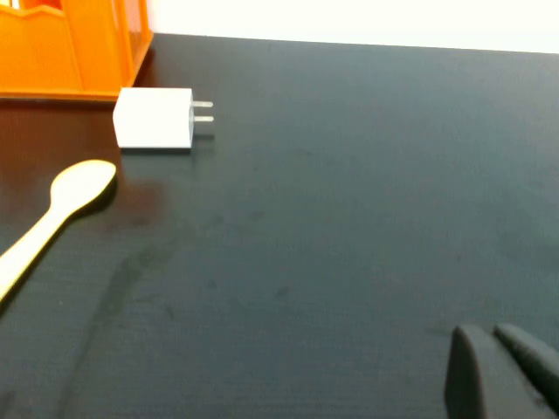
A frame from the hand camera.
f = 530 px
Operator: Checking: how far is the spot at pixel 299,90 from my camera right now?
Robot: Depth: 469 mm.
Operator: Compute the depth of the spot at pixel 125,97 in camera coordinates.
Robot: Roughly 385 mm from the viewpoint.
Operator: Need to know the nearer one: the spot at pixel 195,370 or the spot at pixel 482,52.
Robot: The spot at pixel 195,370 is closer to the camera.
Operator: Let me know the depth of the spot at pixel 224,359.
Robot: Depth: 256 mm.
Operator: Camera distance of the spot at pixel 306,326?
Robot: Depth: 272 mm.
